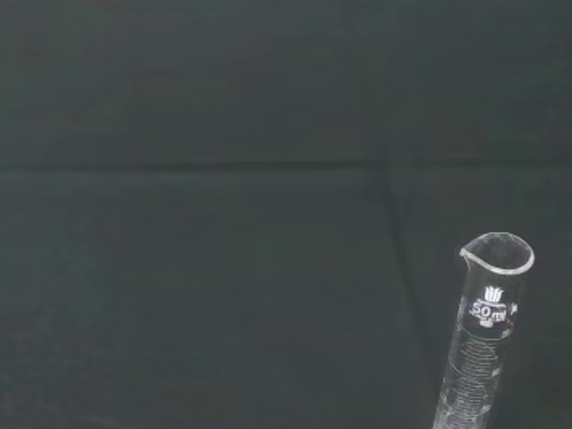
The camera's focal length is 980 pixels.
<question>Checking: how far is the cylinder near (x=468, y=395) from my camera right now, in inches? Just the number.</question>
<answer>19.4</answer>
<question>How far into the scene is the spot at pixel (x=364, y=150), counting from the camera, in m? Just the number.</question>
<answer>0.827</answer>
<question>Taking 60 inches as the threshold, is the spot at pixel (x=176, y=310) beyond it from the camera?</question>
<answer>no</answer>
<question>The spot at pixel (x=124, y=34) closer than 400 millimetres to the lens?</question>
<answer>no</answer>
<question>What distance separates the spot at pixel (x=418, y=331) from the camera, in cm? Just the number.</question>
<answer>67.5</answer>
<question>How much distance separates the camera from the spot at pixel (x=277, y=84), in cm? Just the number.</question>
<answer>89.6</answer>
